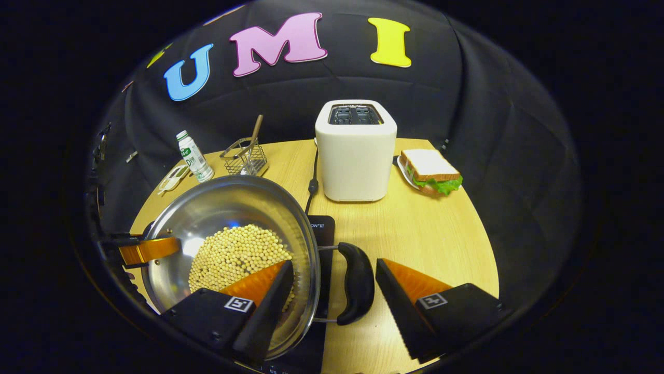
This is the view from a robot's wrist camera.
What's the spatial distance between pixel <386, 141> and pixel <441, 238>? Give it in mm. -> Straight line: 208 mm.
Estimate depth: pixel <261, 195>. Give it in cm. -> Roughly 20.8 cm from the viewpoint.
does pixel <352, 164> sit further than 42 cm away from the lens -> no
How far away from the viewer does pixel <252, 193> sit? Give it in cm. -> The camera is 21.4 cm from pixel <252, 193>.
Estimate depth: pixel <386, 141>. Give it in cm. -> I'd estimate 21.3 cm.
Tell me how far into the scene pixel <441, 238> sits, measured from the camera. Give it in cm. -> Somewhere near 23.4 cm.
